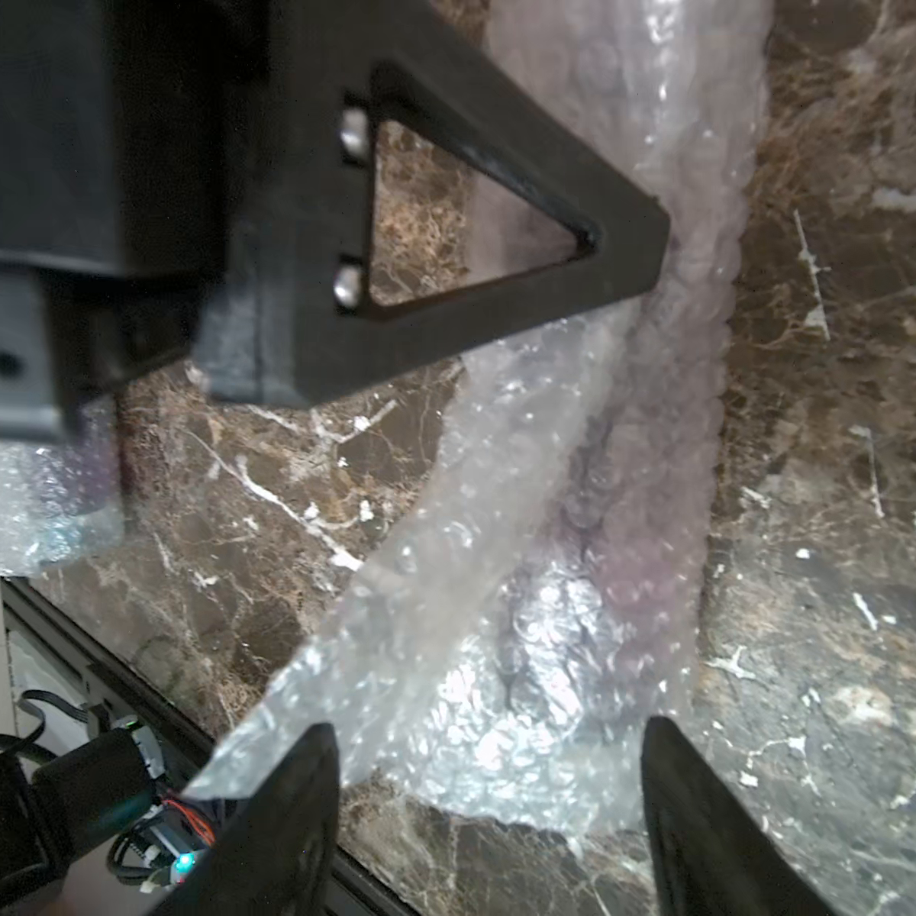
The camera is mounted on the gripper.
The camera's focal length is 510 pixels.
Q1. Tool tip moves 0.16 m along its heading. Still short of the bubble wrap near 36,498 afterwards?
A1. yes

Q2. Quick one: lateral offset from the jaws to the bubble wrap near 36,498? Give it in m.
A2. 0.290 to the left

